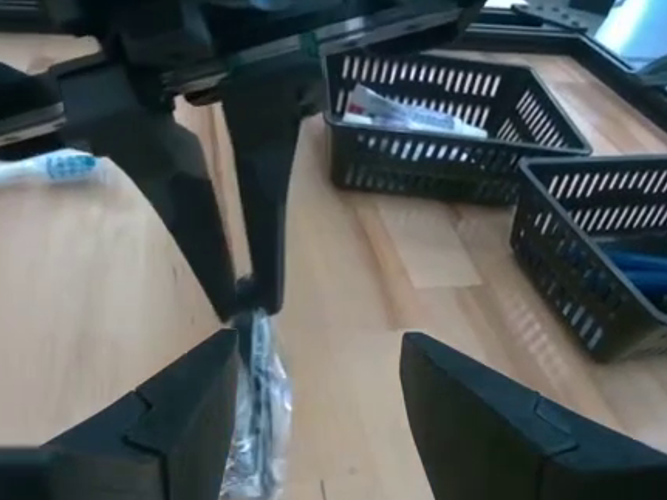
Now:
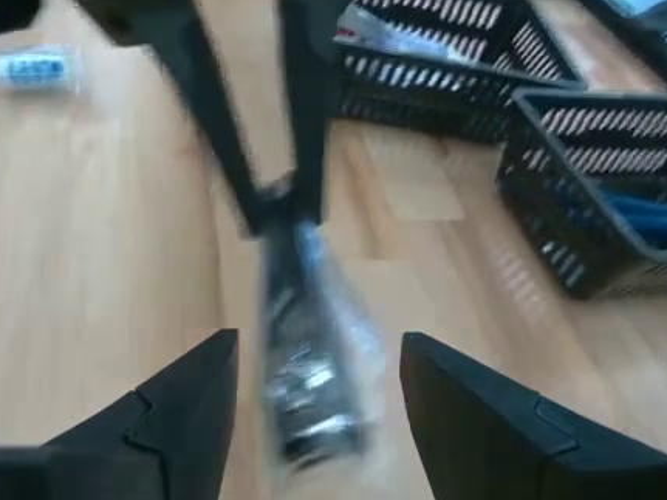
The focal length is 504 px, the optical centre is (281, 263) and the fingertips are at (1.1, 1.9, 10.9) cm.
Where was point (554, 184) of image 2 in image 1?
[567, 247]
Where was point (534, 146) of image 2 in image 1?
[544, 209]
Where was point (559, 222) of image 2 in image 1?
[573, 284]
